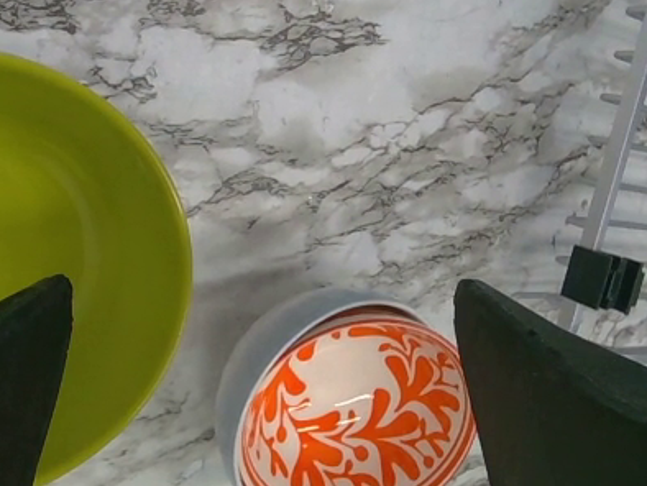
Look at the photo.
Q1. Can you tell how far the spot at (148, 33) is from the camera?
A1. Depth: 26.3 centimeters.

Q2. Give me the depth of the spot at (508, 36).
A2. Maybe 36.8 centimeters.

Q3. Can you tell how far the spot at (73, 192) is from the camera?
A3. Somewhere near 19.7 centimeters.

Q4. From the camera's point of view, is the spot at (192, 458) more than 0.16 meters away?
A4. yes

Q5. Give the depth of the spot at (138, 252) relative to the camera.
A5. 19.2 centimeters.

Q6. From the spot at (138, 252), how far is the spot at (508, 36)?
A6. Around 26.8 centimeters.

